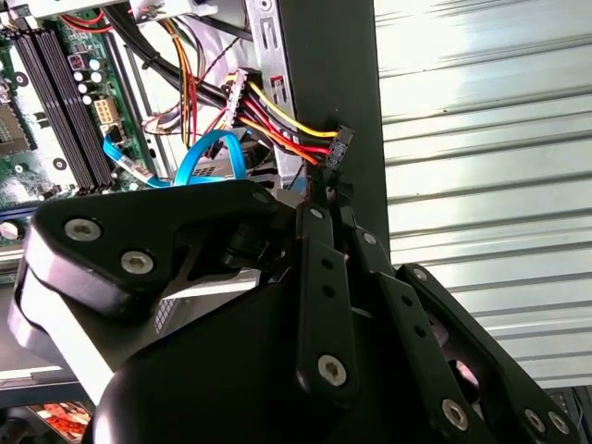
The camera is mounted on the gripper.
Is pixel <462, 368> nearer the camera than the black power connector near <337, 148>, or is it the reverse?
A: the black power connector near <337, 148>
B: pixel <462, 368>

B: pixel <462, 368>

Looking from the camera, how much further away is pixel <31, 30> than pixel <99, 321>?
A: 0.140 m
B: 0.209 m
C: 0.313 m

B: 0.209 m

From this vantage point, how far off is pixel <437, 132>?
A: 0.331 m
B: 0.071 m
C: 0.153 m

A: 0.331 m

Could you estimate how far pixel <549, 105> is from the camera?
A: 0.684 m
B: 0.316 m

B: 0.316 m

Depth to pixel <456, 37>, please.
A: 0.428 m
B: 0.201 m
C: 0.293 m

C: 0.293 m

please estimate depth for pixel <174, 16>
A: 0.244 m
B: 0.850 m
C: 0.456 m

A: 0.244 m

